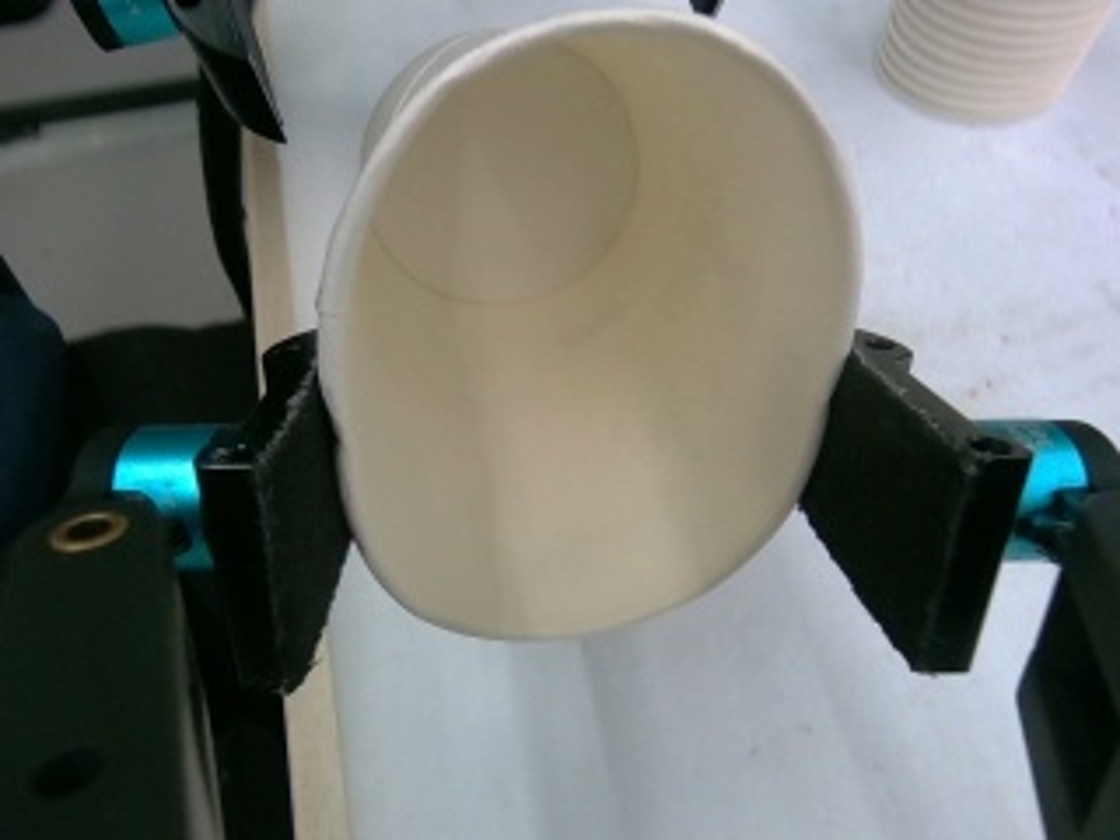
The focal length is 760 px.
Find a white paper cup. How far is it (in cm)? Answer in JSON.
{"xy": [586, 306], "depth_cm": 14.3}
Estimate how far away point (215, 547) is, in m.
0.07
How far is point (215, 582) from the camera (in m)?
0.07
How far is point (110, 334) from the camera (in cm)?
38.6
